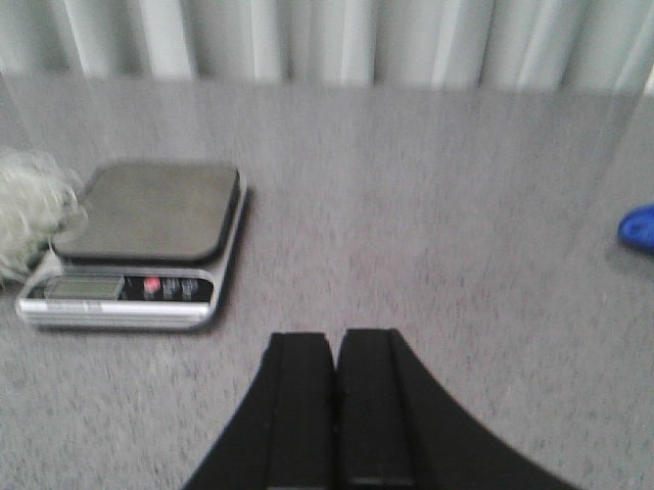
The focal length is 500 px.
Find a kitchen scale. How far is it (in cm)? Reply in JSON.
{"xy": [141, 264], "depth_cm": 40.8}
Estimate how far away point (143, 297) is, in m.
0.384
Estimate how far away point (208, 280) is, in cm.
39.9
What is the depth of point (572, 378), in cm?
36.2
